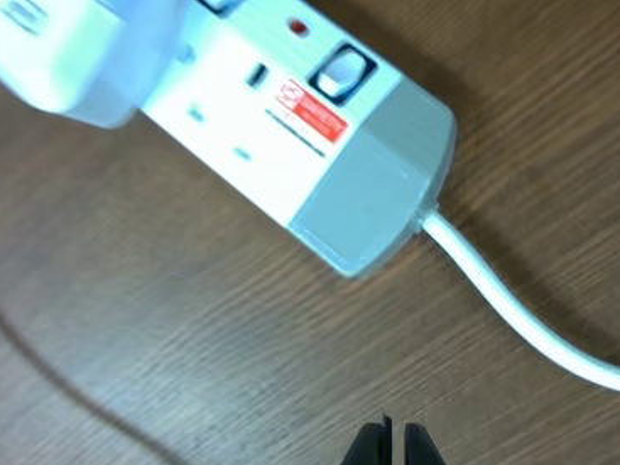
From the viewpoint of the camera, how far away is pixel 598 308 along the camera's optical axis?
0.173 meters

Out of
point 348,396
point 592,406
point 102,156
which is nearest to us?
point 592,406

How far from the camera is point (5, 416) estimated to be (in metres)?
0.261

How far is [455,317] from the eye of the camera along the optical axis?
19.1 centimetres

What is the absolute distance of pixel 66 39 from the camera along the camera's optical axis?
17.8 cm

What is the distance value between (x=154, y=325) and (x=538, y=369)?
15.2 cm

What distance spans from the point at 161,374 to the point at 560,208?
169 millimetres

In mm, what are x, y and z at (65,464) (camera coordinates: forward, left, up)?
(249, 103, -100)

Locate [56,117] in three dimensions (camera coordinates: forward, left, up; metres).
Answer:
(0.255, 0.107, 0.049)

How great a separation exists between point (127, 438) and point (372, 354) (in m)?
0.113

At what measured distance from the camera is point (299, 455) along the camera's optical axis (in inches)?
8.32

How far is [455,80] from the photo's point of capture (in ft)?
0.633

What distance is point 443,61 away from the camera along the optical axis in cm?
19.5

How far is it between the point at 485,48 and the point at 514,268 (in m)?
0.079

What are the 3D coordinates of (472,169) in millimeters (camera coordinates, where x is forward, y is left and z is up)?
(190, -58, 22)

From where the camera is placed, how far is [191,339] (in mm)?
229

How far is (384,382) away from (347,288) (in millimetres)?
38

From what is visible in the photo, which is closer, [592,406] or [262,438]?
[592,406]

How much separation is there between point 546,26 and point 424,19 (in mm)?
43

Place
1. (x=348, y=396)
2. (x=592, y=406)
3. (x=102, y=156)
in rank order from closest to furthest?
(x=592, y=406)
(x=348, y=396)
(x=102, y=156)

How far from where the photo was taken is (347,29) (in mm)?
208

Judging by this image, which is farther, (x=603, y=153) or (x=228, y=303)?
(x=228, y=303)
